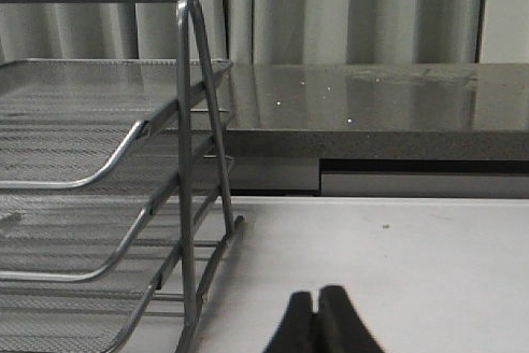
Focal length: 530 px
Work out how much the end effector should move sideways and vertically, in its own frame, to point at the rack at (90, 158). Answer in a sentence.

Shift 15.7 cm left and 4.1 cm down.

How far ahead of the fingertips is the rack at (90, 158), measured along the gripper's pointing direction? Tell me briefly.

Something like 25.0 cm.

